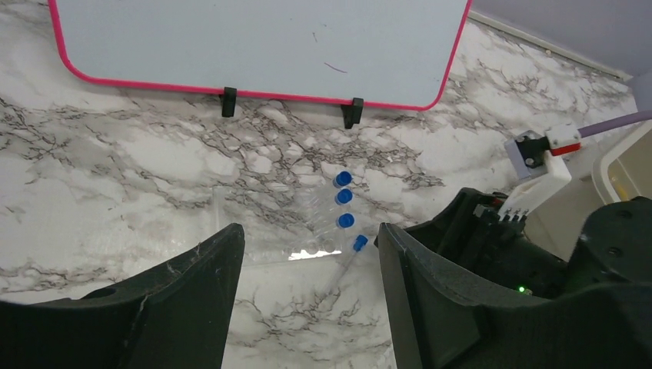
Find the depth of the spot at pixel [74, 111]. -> The depth is 322 mm.
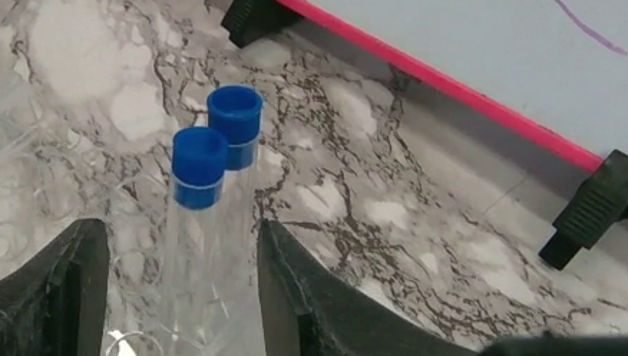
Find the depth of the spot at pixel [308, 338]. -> The depth is 86 mm.
